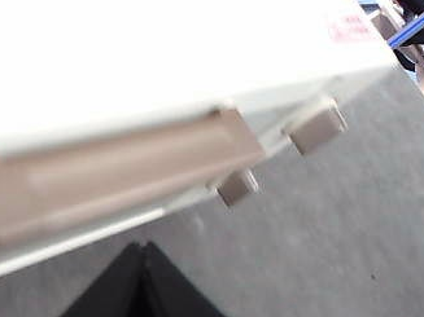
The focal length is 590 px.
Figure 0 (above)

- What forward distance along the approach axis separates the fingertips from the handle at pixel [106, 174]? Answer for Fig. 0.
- 2.9 inches
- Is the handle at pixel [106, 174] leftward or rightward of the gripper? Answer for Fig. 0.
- left
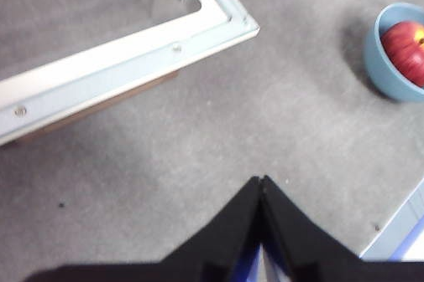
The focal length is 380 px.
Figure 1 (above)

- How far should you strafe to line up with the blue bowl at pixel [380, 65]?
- 5.1 inches right
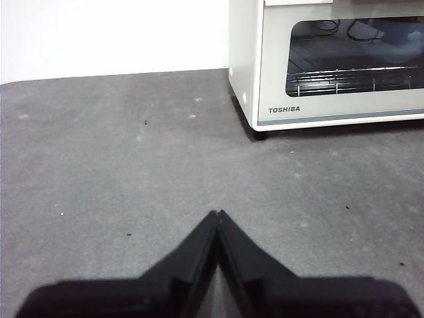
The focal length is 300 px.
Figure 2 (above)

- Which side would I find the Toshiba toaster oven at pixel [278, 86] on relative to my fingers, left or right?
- right
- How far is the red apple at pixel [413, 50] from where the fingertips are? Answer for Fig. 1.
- 13.7 inches
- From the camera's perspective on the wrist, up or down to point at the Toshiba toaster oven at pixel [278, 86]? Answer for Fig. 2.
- up
